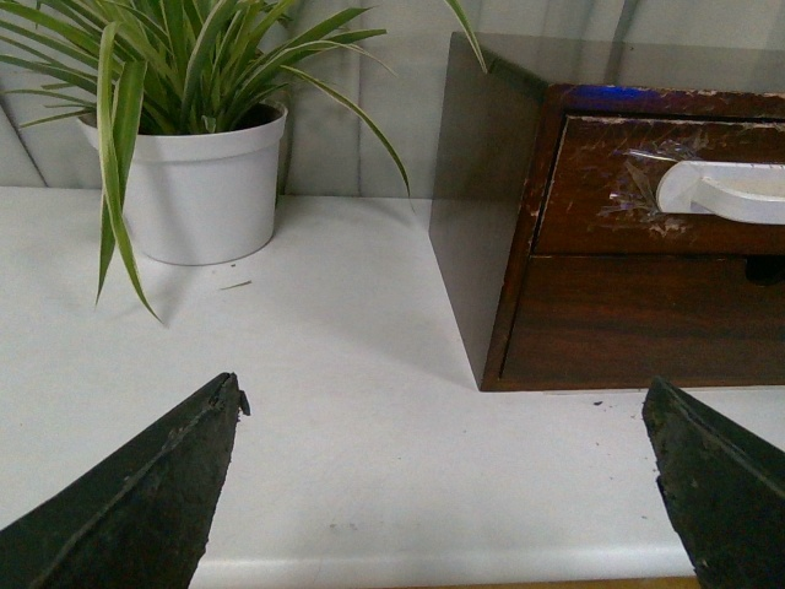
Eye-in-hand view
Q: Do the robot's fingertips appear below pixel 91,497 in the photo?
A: no
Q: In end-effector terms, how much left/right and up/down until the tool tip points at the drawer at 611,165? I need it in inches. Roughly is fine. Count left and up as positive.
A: (-4, 0)
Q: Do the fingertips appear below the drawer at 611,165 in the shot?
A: yes
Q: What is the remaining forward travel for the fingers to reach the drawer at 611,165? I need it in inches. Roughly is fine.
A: 7
